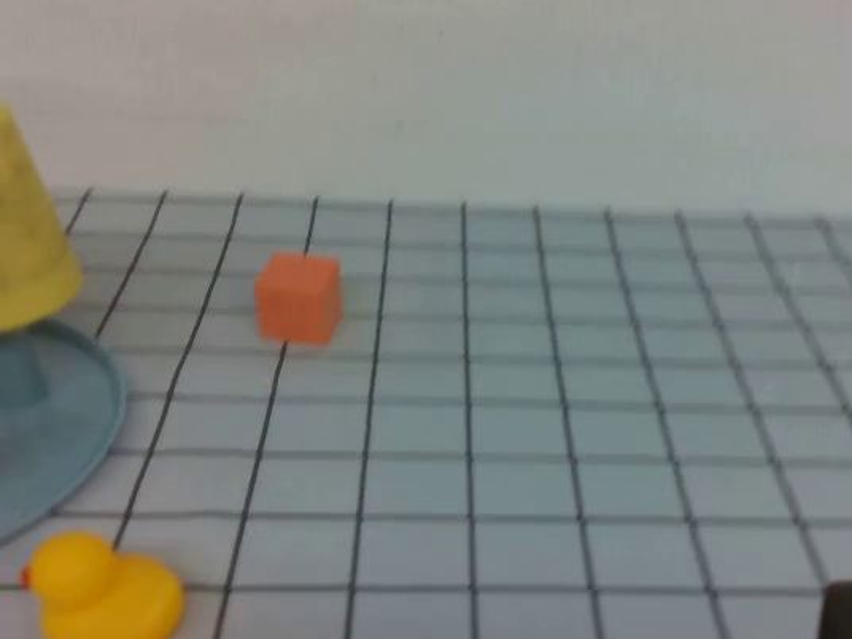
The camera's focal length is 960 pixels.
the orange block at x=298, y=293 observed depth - 18.9 inches
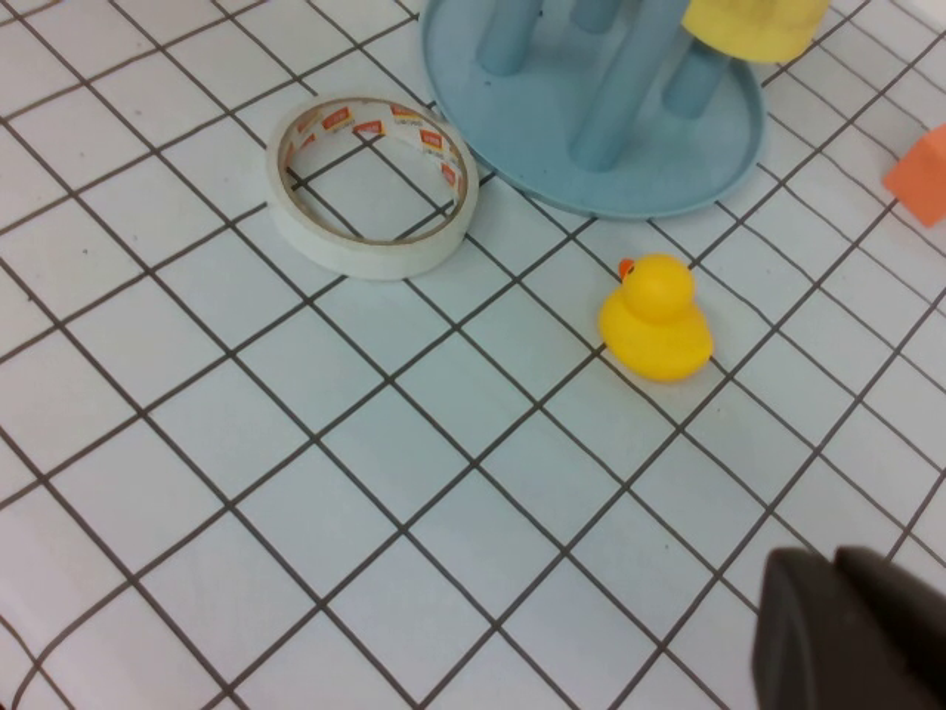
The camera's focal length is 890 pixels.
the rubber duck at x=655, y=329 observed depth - 14.4 inches
